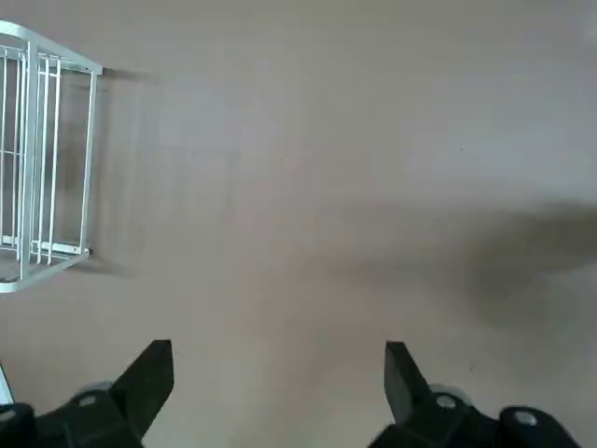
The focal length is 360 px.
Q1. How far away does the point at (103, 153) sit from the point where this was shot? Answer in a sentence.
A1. From the lens, the point at (103, 153) is about 59.6 cm away.

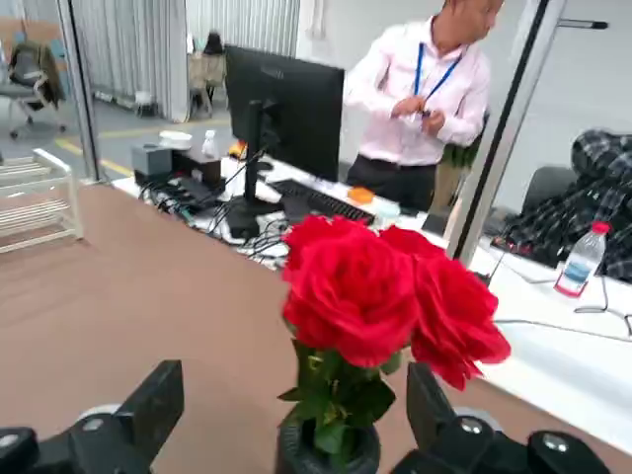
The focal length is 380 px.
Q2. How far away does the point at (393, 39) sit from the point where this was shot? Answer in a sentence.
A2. From the lens, the point at (393, 39) is about 142.7 cm away.

